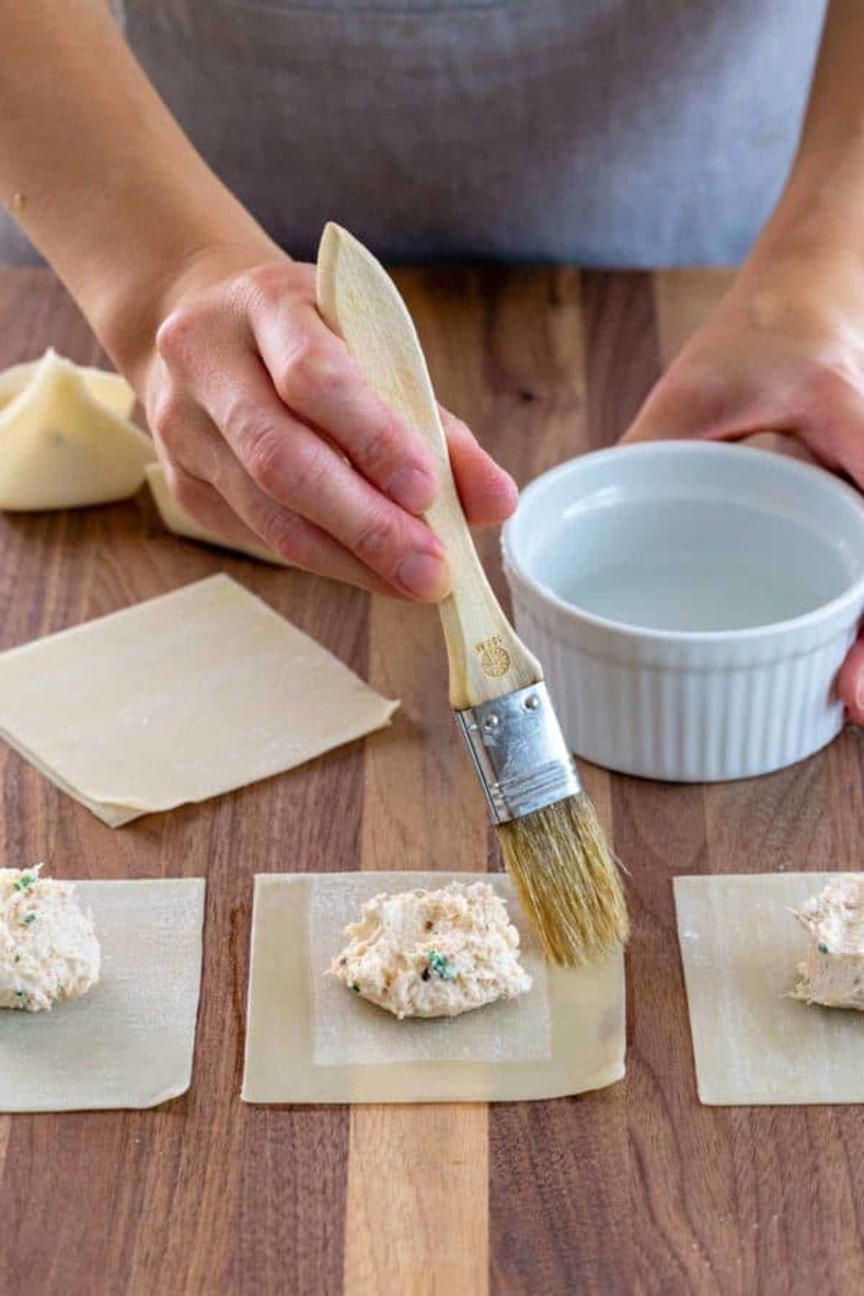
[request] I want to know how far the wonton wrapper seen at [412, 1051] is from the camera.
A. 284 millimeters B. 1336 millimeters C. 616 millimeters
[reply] C
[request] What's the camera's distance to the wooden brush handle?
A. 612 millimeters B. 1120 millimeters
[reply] A
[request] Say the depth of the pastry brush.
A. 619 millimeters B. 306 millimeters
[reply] A
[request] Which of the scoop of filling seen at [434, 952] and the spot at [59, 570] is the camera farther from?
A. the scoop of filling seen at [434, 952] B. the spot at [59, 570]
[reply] B
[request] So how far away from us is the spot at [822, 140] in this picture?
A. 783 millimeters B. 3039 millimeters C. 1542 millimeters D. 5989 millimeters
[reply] A
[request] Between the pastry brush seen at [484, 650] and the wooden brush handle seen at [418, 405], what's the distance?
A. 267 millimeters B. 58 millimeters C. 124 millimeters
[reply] B
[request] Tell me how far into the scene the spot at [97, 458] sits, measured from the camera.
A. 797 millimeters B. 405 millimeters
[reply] A
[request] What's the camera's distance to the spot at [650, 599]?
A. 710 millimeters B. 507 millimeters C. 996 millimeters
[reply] A
